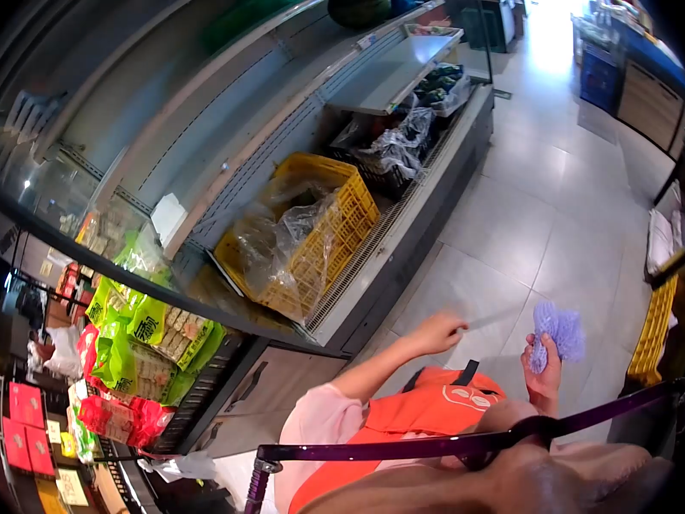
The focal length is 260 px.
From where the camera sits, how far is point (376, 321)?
54.45 inches

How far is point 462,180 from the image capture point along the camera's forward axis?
1.497 meters

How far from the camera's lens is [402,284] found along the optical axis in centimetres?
142.4

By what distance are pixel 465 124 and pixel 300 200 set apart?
3.286 ft

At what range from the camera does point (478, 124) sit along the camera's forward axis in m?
1.360

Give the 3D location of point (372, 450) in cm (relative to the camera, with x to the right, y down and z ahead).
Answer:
(3.0, 17.8, 19.3)

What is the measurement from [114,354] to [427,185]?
1.350 m

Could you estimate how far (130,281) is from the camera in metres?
0.354

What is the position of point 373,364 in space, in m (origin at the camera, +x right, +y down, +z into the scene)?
(0.056, 0.188, 0.432)

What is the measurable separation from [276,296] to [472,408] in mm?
745

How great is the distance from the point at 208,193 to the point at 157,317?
0.357 m

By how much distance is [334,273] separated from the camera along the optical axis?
1.115m

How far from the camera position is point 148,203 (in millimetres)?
791

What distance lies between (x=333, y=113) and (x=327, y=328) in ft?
3.351

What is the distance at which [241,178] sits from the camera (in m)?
1.038

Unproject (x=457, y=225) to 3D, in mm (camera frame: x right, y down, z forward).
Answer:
(751, -208, 1591)

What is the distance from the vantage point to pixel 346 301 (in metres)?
1.040
